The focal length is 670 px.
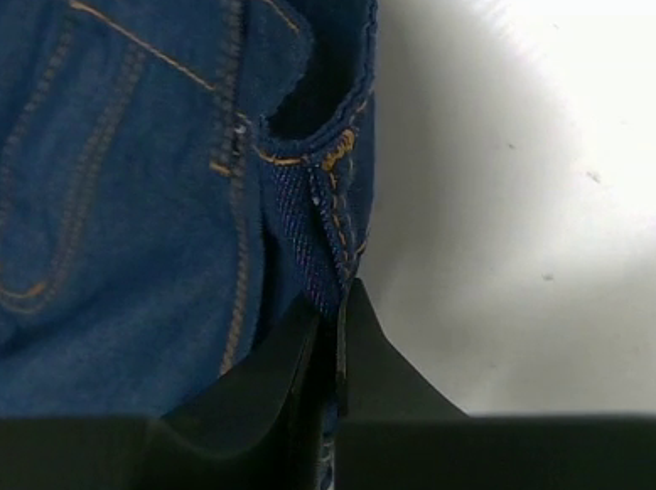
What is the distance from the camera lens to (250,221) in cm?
22.3

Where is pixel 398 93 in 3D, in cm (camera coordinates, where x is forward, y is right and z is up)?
(20.0, 2.2, 4.6)

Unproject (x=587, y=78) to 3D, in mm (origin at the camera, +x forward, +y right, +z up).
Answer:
(173, 70, 45)

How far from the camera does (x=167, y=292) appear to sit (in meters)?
0.248

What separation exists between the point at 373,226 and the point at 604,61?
0.281 ft

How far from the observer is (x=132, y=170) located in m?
0.245

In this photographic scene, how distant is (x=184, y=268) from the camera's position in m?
0.243

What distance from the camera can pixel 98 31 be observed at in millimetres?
239

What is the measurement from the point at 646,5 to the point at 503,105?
45mm

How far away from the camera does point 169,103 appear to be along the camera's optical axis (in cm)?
23.0

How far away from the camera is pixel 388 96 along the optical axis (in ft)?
0.663

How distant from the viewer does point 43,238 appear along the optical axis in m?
0.275

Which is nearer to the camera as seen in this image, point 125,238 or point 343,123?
point 343,123

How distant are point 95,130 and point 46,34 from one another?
0.044 metres

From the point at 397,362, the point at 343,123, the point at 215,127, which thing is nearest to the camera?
the point at 397,362

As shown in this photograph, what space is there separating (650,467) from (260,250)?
7.68 inches

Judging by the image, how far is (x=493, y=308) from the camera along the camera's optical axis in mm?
203

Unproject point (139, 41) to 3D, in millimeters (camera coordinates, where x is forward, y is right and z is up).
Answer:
(230, -66, 71)

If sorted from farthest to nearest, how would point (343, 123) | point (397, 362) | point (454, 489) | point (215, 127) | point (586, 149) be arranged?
point (215, 127)
point (586, 149)
point (343, 123)
point (397, 362)
point (454, 489)

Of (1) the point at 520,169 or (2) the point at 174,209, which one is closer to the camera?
(1) the point at 520,169

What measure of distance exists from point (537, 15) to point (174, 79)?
121 mm

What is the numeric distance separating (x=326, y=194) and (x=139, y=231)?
0.144m
